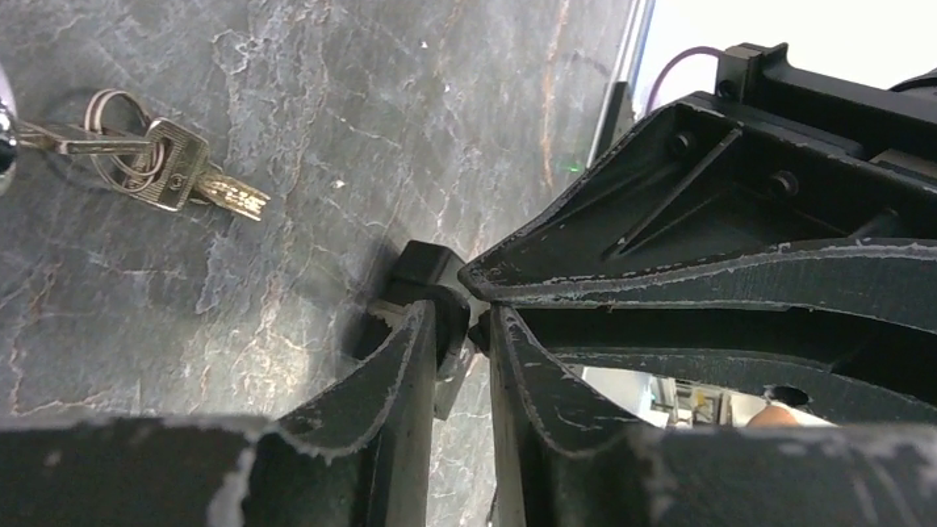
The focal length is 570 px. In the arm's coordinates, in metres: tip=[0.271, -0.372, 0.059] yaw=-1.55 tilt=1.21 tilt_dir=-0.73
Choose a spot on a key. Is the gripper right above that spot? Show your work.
Key: at (185, 178)
Going straight down, the gripper lands at: (309, 290)
Error right in the image ≈ -0.043 m
Error up in the image ≈ 0.035 m
Image right, in the arm's axes = (cos(yaw), sin(yaw)) = (cos(-1.55), sin(-1.55)) = (0.021, -1.000)
Image up, in the arm's axes = (-sin(yaw), cos(yaw)) = (1.000, 0.021)
Move = error right · image right + error up · image up = -0.043 · (0.021, -1.000) + 0.035 · (1.000, 0.021) = (0.034, 0.044) m
New position = tip + move = (0.271, -0.372) + (0.034, 0.044) = (0.305, -0.328) m
Distance to move = √(0.034² + 0.044²) = 0.056 m
Lined up (within 0.02 m)? 0.056 ≥ 0.02, so no
